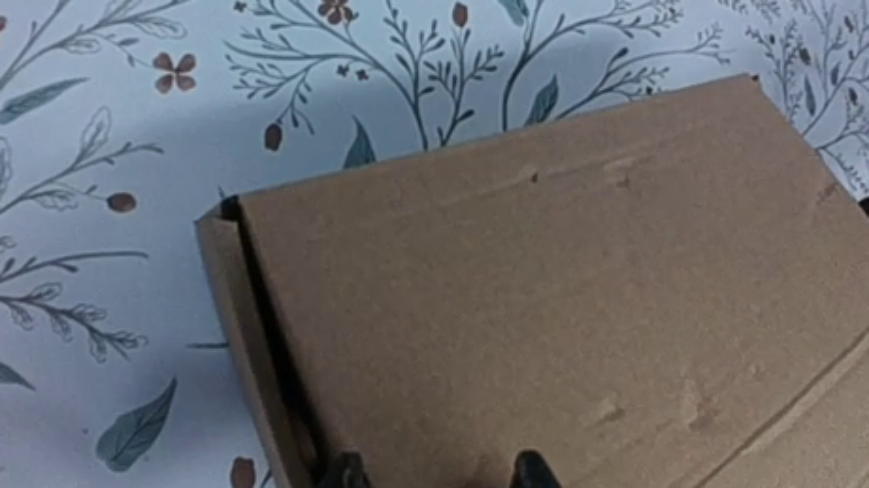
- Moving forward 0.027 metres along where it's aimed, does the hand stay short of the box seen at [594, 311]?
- yep
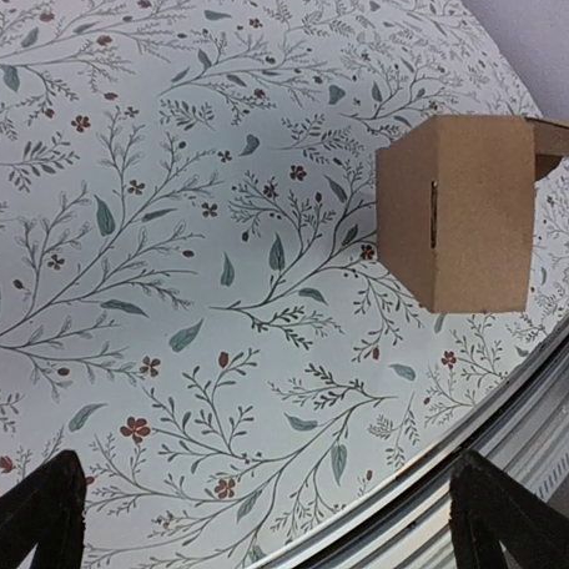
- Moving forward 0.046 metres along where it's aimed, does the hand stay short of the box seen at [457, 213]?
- yep
